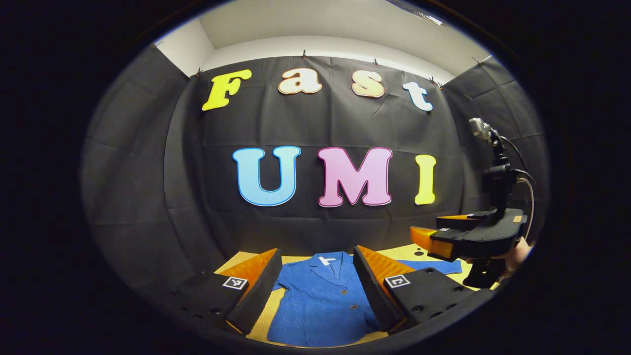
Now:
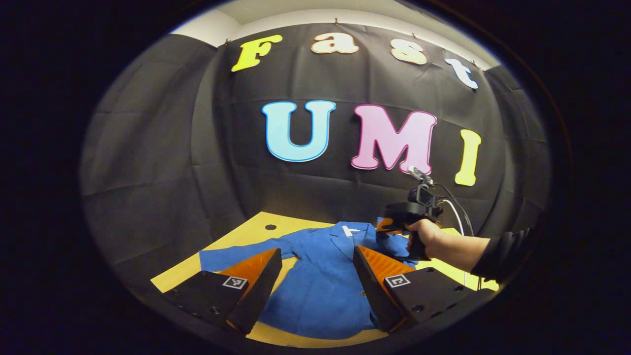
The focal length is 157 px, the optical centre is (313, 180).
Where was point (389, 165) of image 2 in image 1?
[353, 201]
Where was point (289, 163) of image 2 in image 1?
[261, 208]
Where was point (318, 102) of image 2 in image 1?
[285, 148]
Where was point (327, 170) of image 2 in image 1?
[297, 211]
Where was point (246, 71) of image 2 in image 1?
[216, 111]
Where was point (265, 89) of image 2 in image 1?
[235, 134]
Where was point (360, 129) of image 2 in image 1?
[324, 171]
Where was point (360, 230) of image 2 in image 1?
[335, 258]
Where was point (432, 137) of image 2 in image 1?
[388, 170]
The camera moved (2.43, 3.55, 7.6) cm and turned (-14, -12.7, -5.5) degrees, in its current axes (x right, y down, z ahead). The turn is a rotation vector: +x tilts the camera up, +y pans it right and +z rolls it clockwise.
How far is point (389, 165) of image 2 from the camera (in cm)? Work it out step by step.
Match in image 1: (353, 201)
Lens distortion: too large to triangulate
Depth by eye ≈ 67.2 cm
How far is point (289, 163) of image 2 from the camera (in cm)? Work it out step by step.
Match in image 1: (261, 208)
Lens distortion: small
With the camera's turn undone = (261, 208) rotated by (14, 12.7, 5.5) degrees = (297, 166)
Disparity in x = 297 - 289 = 8 px, too small to triangulate
Depth by eye ≈ 80.6 cm
